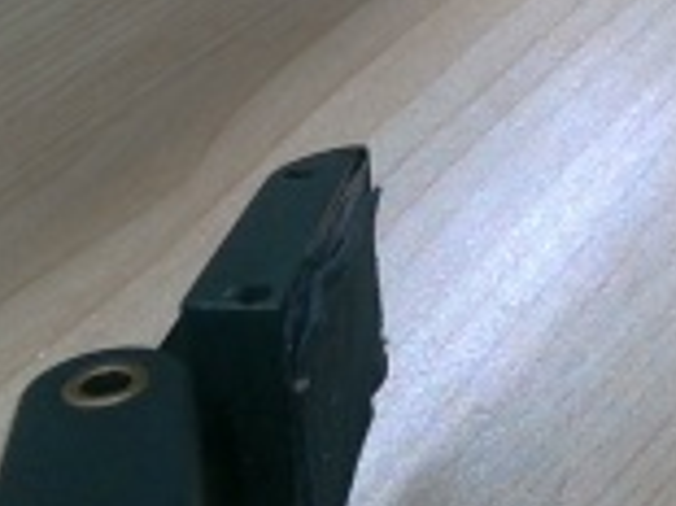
Q1. What is the true 3D distance from the surface at (503,98) to the surface at (420,255)?
A1. That's roughly 3.5 cm.

Q2. From where this photo was taken, how far away is the surface at (669,255)?
A2. Somewhere near 14.6 cm.

Q3. Judging from the image, how far is the surface at (669,255) from the surface at (525,172)?
A3. Somewhere around 2.8 cm.

Q4. Which one is more in the foreground, the surface at (503,98) or the surface at (604,320)?
A4. Pretty sure it's the surface at (604,320).

Q5. What's the camera's distance to the surface at (242,111)?
A5. Looks like 17.0 cm.

